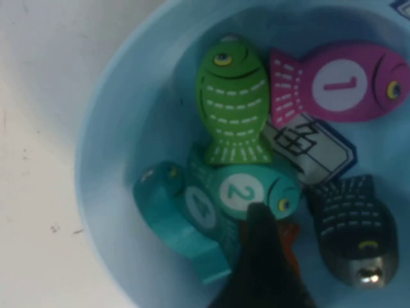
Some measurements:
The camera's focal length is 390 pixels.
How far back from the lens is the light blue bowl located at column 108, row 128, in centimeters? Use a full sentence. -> The light blue bowl located at column 108, row 128 lies at roughly 11.1 centimeters from the camera.
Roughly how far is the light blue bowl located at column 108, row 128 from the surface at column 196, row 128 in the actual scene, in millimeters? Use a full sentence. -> From the light blue bowl located at column 108, row 128 to the surface at column 196, row 128 it is 38 millimeters.
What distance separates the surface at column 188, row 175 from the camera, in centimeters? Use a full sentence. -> The estimated depth of the surface at column 188, row 175 from the camera is 13.6 centimeters.
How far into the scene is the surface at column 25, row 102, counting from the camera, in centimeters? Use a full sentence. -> From the viewpoint of this photo, the surface at column 25, row 102 is 15.7 centimeters away.
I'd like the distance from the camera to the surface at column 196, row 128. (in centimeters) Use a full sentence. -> The surface at column 196, row 128 sits 14.0 centimeters from the camera.
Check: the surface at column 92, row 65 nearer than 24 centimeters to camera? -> yes
